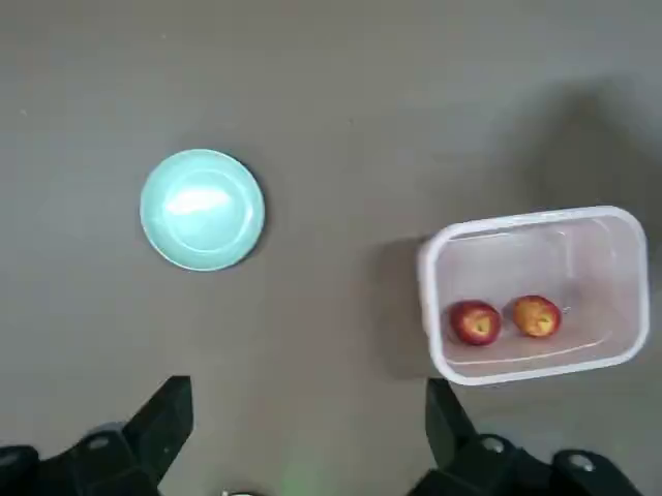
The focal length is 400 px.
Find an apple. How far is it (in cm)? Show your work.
Pixel: (474, 319)
Opposite edges: (450, 322), (501, 322)
Apparent size = 501 - 450 = 51 px
Physical size ~ 8.1 cm
Depth = focal length * physical size / apparent size = 400 * 8.1 / 51 = 63.5 cm
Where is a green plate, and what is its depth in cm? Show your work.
Pixel: (201, 198)
Opposite edges: (158, 166), (246, 254)
Apparent size = sqrt((246 - 158)**2 + (254 - 166)**2) = 124 px
Physical size ~ 20.5 cm
Depth = focal length * physical size / apparent size = 400 * 20.5 / 124 = 66.1 cm
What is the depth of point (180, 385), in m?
0.133
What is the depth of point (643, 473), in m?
0.761
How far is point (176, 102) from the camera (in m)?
0.667
